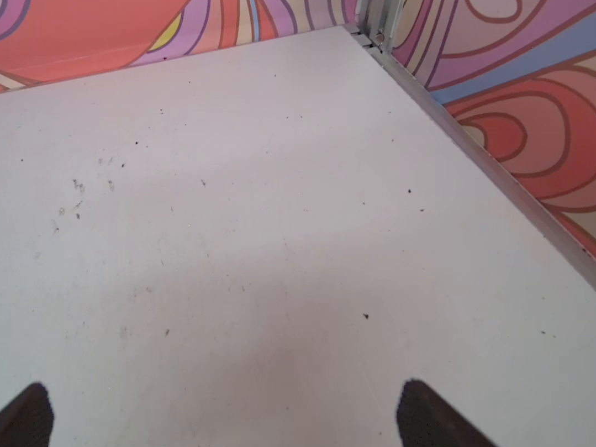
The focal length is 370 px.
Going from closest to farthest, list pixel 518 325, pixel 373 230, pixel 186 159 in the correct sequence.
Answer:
pixel 518 325, pixel 373 230, pixel 186 159

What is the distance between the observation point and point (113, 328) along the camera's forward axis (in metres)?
0.211

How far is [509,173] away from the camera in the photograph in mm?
369

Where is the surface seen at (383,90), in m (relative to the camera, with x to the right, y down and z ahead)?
(0.077, -0.118, 0.363)

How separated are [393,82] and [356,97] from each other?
42 mm

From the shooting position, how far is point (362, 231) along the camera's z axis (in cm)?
26.8

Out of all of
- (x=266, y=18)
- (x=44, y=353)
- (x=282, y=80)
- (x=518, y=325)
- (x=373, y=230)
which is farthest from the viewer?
(x=266, y=18)

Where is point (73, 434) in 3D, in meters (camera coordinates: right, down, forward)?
(-0.114, 0.100, 0.179)

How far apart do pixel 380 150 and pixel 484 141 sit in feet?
0.420

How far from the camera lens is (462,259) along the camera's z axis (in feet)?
0.861

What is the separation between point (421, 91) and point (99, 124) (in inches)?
13.36

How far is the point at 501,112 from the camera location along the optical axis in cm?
36.3

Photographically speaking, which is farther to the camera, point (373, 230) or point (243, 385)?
point (373, 230)

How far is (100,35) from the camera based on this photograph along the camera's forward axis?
0.363 m

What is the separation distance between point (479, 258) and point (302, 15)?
0.324 metres

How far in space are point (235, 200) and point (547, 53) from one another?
0.834ft

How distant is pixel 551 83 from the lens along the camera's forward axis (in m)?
0.315

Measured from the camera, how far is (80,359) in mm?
198

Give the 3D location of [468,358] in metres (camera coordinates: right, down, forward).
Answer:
(0.087, 0.066, 0.227)

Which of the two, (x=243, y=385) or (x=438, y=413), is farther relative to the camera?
(x=243, y=385)

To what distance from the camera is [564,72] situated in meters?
0.304

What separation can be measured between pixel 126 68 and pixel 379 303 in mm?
351

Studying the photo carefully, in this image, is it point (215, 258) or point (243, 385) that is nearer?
point (243, 385)
